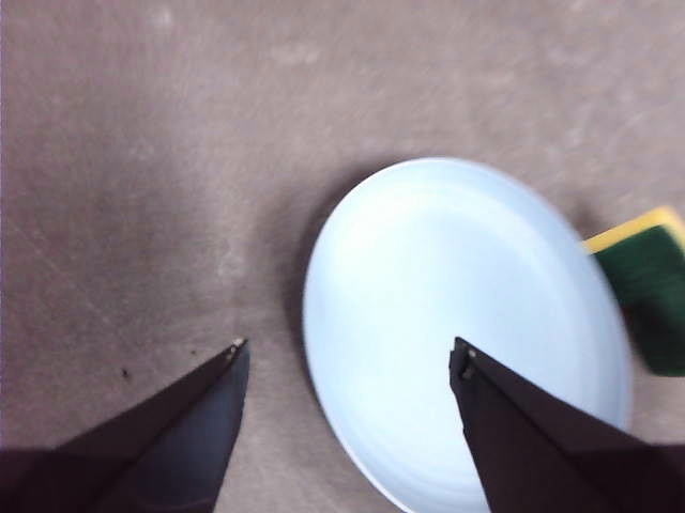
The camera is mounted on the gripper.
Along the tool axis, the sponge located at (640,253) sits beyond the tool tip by 20.7 cm.
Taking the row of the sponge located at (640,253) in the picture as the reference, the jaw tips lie below it.
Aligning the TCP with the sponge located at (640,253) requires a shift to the right.
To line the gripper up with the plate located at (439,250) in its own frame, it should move 5.5 cm to the right and 2.9 cm down.
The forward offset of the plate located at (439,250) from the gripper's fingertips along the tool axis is 16.7 cm.
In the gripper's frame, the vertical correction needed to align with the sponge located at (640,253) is 4.6 cm down.
